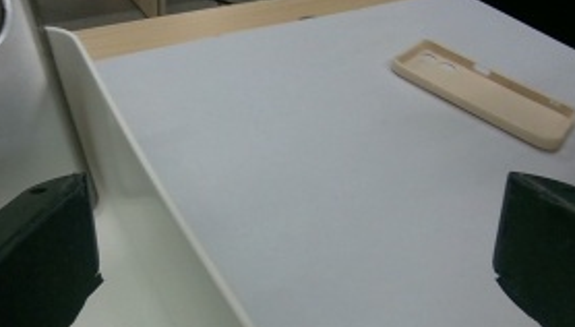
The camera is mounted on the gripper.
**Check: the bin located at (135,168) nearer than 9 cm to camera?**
No.

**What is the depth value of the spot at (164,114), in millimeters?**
346 mm.

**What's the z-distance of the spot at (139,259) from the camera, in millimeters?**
242 mm.

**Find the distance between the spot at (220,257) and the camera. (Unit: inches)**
10.2 in.

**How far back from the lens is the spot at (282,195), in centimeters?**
30.5 cm.

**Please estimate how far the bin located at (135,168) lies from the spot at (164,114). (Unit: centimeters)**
16.3 cm.

